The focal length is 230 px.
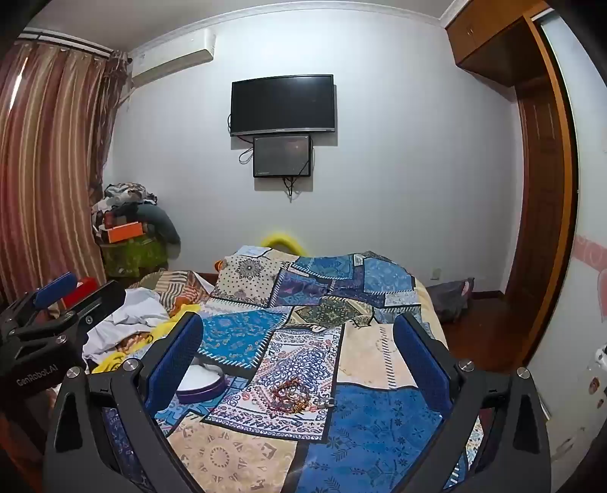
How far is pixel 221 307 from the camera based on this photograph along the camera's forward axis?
747 mm

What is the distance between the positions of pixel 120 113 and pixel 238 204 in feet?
5.502

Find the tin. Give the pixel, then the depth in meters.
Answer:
(201, 383), 0.332 meters

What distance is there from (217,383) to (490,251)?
2.202 metres

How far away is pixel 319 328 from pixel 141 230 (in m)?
1.510

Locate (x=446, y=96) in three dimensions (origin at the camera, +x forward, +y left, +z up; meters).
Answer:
(1.289, -1.118, 1.167)

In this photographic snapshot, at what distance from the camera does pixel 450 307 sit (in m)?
1.421

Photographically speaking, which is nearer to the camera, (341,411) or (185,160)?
(341,411)

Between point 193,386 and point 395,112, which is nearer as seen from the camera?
point 193,386

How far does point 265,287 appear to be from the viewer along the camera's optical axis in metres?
0.815

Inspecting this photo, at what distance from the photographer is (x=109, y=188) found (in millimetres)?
1396

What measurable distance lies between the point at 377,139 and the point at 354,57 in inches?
27.02

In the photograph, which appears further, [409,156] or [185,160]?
[185,160]

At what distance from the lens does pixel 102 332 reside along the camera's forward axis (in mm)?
586

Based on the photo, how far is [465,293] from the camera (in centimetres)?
138.3

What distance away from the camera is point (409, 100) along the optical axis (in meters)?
1.346

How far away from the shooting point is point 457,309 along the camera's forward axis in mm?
1406

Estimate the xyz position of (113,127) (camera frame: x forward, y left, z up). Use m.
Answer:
(1.494, 1.833, 1.181)
